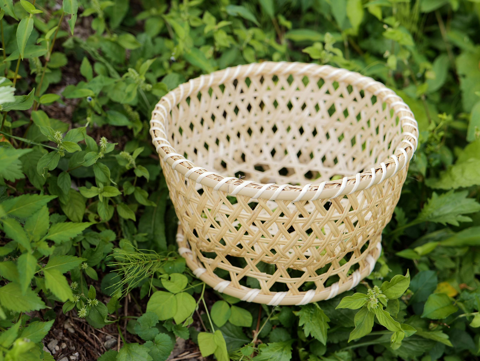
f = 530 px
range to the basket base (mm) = 456
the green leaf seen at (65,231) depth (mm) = 384
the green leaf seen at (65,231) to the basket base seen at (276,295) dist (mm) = 184
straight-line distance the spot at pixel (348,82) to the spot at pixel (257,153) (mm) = 134
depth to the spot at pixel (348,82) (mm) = 547
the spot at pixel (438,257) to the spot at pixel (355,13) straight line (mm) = 285
